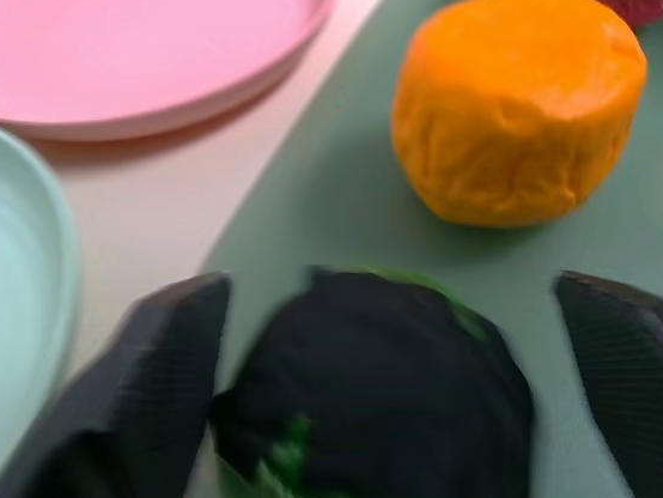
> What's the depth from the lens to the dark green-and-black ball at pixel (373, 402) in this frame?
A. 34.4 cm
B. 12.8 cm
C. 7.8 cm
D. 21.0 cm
C.
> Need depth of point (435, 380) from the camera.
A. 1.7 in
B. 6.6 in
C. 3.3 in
C.
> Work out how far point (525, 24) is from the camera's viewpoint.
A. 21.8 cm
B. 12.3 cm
B.
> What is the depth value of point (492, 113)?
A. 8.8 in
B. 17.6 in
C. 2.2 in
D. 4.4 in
D.
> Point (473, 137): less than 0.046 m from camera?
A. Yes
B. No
B.
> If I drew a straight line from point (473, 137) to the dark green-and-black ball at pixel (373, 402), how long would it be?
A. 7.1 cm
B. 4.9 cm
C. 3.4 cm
A.
